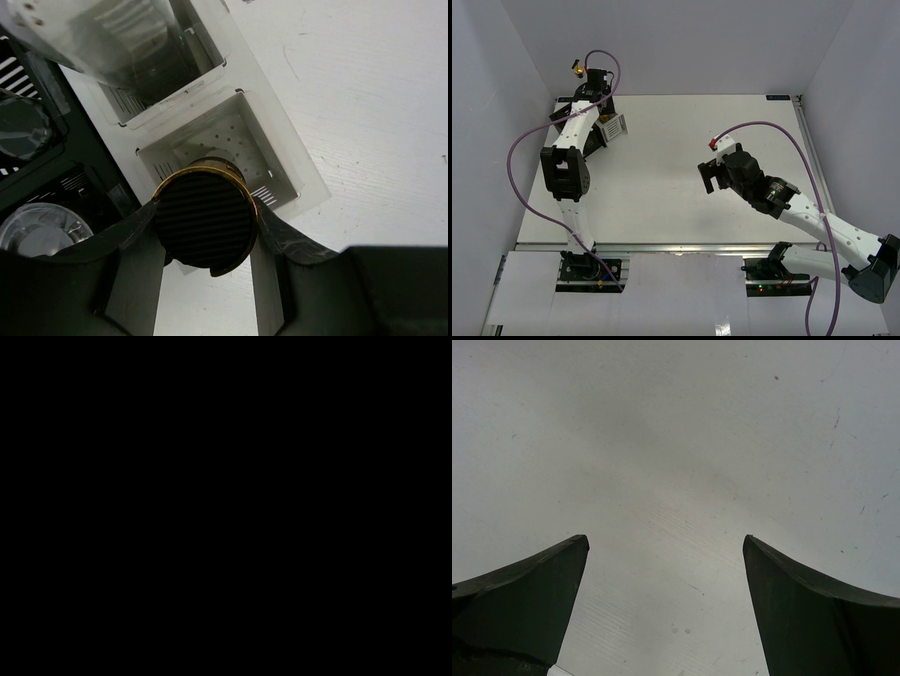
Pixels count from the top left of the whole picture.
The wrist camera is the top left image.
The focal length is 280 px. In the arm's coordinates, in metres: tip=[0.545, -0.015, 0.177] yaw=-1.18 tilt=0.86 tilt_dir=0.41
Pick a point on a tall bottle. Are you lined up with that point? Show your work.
Tall bottle: pixel (203, 220)
Going straight down, the gripper lands at: (209, 201)
Offset right in the picture: about -0.001 m
Offset up in the picture: about -0.005 m
Picture right, in the arm's axes = (cos(yaw), sin(yaw)) = (cos(-1.18), sin(-1.18)) = (0.381, -0.925)
Picture up, in the arm's axes = (-sin(yaw), cos(yaw)) = (0.925, 0.381)
Move = offset right * picture right + offset up * picture up = -0.001 * (0.381, -0.925) + (-0.005) * (0.925, 0.381) = (-0.005, -0.001) m
Goal = tip + move = (0.545, -0.015) + (-0.005, -0.001) = (0.540, -0.016) m
Length of the move = sqrt((-0.005)^2 + (-0.001)^2) = 0.005 m
Lined up (within 0.02 m)? 0.005 < 0.02, so yes
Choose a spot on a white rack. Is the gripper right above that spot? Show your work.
White rack: pixel (297, 189)
Going straight down, the gripper lands at: (209, 201)
Offset right in the picture: about 0.053 m
Offset up in the picture: about 0.004 m
Picture right, in the arm's axes = (cos(yaw), sin(yaw)) = (cos(-1.18), sin(-1.18)) = (0.381, -0.925)
Picture up, in the arm's axes = (-sin(yaw), cos(yaw)) = (0.925, 0.381)
Move = offset right * picture right + offset up * picture up = 0.053 * (0.381, -0.925) + 0.004 * (0.925, 0.381) = (0.024, -0.048) m
Goal = tip + move = (0.545, -0.015) + (0.024, -0.048) = (0.569, -0.063) m
Length of the move = sqrt(0.024^2 + (-0.048)^2) = 0.054 m
Lined up (within 0.02 m)? 0.054 >= 0.02, so no
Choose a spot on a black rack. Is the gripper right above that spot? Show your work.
Black rack: pixel (83, 175)
Going straight down, the gripper lands at: (209, 201)
Offset right in the picture: about -0.085 m
Offset up in the picture: about 0.012 m
Picture right, in the arm's axes = (cos(yaw), sin(yaw)) = (cos(-1.18), sin(-1.18)) = (0.381, -0.925)
Picture up, in the arm's axes = (-sin(yaw), cos(yaw)) = (0.925, 0.381)
Move = offset right * picture right + offset up * picture up = -0.085 * (0.381, -0.925) + 0.012 * (0.925, 0.381) = (-0.021, 0.083) m
Goal = tip + move = (0.545, -0.015) + (-0.021, 0.083) = (0.524, 0.068) m
Length of the move = sqrt((-0.021)^2 + 0.083^2) = 0.086 m
Lined up (within 0.02 m)? 0.086 >= 0.02, so no
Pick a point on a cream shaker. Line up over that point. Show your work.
Cream shaker: pixel (105, 35)
Going straight down, the gripper lands at: (209, 201)
Offset right in the picture: about -0.039 m
Offset up in the picture: about 0.071 m
Picture right, in the arm's axes = (cos(yaw), sin(yaw)) = (cos(-1.18), sin(-1.18)) = (0.381, -0.925)
Picture up, in the arm's axes = (-sin(yaw), cos(yaw)) = (0.925, 0.381)
Move = offset right * picture right + offset up * picture up = -0.039 * (0.381, -0.925) + 0.071 * (0.925, 0.381) = (0.051, 0.063) m
Goal = tip + move = (0.545, -0.015) + (0.051, 0.063) = (0.596, 0.048) m
Length of the move = sqrt(0.051^2 + 0.063^2) = 0.081 m
Lined up already (within 0.02 m)? 0.081 >= 0.02, so no
